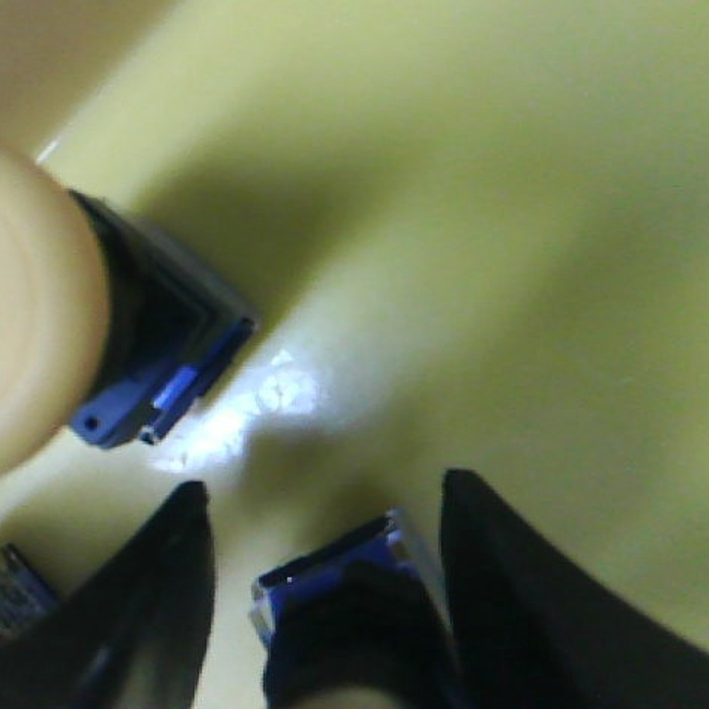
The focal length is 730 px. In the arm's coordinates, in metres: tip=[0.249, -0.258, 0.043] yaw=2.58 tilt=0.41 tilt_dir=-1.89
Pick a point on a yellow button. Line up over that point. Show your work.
Yellow button: at (334, 627)
Spot straight below the gripper: (353, 498)
Gap right in the picture ≈ -0.001 m
Gap up in the picture ≈ -0.012 m
Picture right, in the arm's axes = (cos(yaw), sin(yaw)) = (cos(2.58), sin(2.58)) = (-0.846, 0.533)
Picture up, in the arm's axes = (-sin(yaw), cos(yaw)) = (-0.533, -0.846)
Move = gap right × picture right + gap up × picture up = -0.001 × (-0.846, 0.533) + (-0.012) × (-0.533, -0.846) = (0.007, 0.010) m
Goal = tip + move = (0.249, -0.258) + (0.007, 0.010) = (0.256, -0.248) m
Distance to move = √(0.007² + 0.010²) = 0.012 m
Already lined up (within 0.02 m)? 0.012 < 0.02, so yes
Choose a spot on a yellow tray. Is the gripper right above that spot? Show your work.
Yellow tray: at (563, 216)
Spot straight below the gripper: (353, 498)
Gap right in the picture ≈ 0.042 m
Gap up in the picture ≈ 0.054 m
Picture right, in the arm's axes = (cos(yaw), sin(yaw)) = (cos(2.58), sin(2.58)) = (-0.846, 0.533)
Picture up, in the arm's axes = (-sin(yaw), cos(yaw)) = (-0.533, -0.846)
Move = gap right × picture right + gap up × picture up = 0.042 × (-0.846, 0.533) + 0.054 × (-0.533, -0.846) = (-0.064, -0.023) m
Goal = tip + move = (0.249, -0.258) + (-0.064, -0.023) = (0.185, -0.281) m
Distance to move = √((-0.064)² + (-0.023)²) = 0.068 m
Lined up (within 0.02 m)? 0.068 ≥ 0.02, so no
